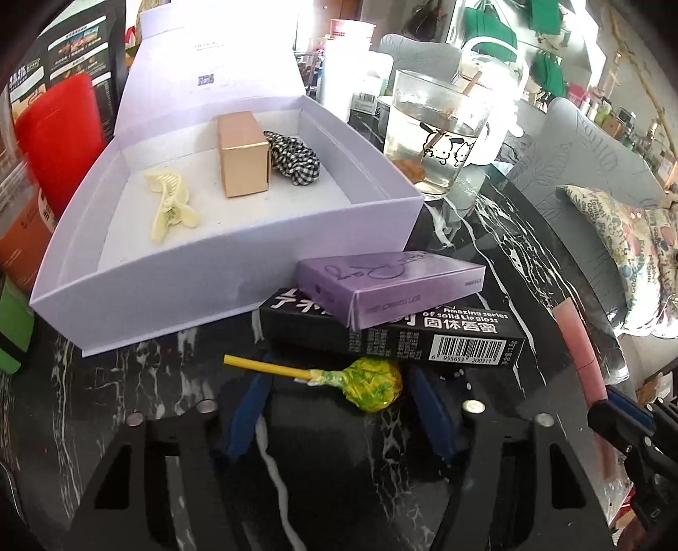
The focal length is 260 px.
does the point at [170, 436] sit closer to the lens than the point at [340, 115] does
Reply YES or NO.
YES

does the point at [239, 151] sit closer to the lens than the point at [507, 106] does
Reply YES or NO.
YES

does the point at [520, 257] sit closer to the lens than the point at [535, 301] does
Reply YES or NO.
NO

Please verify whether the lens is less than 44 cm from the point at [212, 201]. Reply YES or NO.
YES

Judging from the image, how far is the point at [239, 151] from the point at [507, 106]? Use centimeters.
around 32.6 cm

